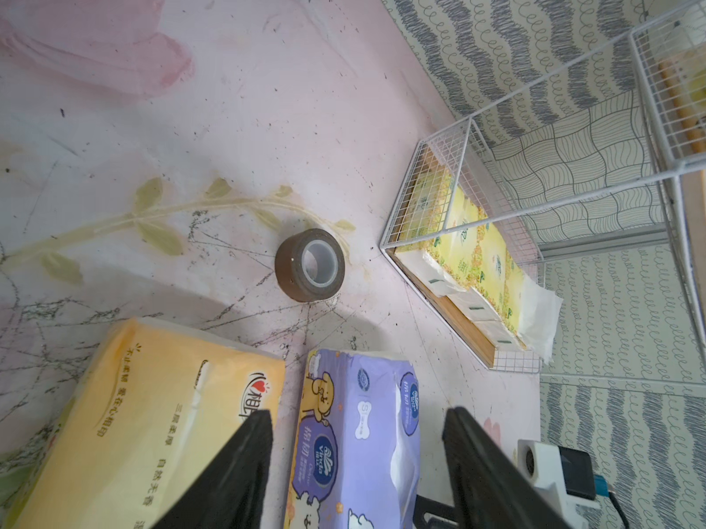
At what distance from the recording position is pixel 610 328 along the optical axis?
679 mm

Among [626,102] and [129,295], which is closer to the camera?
[129,295]

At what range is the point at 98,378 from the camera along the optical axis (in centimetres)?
13.5

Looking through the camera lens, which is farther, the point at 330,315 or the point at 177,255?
the point at 330,315

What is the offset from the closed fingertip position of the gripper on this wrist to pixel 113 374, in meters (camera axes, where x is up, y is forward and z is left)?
(0.002, 0.041, 0.110)

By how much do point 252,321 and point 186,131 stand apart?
0.139 meters

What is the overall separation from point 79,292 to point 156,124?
0.111 metres

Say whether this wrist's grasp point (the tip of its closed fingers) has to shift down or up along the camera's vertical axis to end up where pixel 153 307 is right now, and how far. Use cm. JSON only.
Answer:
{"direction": "up", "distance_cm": 2.4}

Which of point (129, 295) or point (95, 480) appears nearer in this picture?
point (95, 480)

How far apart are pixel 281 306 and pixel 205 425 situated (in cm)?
10.5

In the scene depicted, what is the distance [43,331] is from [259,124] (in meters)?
0.195

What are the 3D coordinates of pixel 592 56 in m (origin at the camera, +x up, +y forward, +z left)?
(0.299, 0.440, -0.367)

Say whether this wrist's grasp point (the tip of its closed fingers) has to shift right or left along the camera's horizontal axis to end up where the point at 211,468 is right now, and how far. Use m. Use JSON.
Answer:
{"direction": "left", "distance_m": 0.035}

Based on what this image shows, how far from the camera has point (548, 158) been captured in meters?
0.604

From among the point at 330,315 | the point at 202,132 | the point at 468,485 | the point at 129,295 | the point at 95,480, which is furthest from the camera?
the point at 330,315

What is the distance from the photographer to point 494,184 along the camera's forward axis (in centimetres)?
65.3

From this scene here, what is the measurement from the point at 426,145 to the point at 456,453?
41.5cm

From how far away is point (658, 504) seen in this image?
1.711 feet

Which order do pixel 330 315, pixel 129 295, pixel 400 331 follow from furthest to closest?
pixel 400 331 → pixel 330 315 → pixel 129 295

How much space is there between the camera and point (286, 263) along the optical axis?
23.7 centimetres

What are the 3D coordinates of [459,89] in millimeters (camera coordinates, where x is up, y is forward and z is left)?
(302, 535, -196)

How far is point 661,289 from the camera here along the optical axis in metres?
0.645

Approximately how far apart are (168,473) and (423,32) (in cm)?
59.3

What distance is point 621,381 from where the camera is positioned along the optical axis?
62.5 cm

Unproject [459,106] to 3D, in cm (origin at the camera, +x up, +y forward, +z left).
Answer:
(28.7, 56.5, -20.6)

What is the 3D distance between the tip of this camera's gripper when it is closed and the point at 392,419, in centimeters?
14.3

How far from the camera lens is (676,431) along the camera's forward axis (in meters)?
0.541
